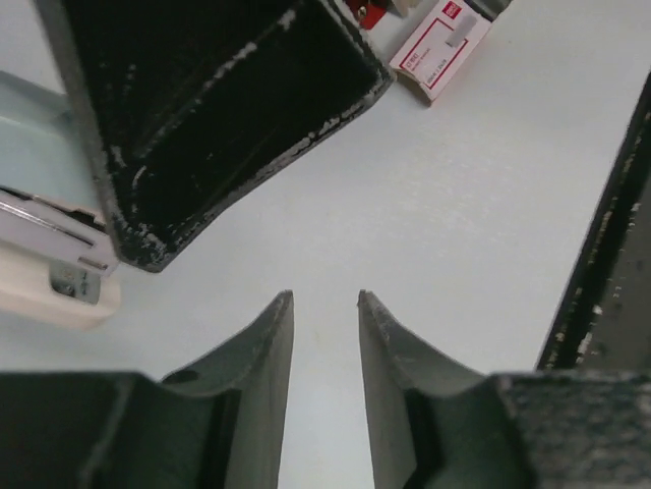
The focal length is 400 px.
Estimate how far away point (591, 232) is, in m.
0.27
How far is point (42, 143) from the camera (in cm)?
8.8
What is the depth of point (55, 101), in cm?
9.4
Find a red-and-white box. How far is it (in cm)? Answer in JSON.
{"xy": [453, 30], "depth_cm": 26.7}
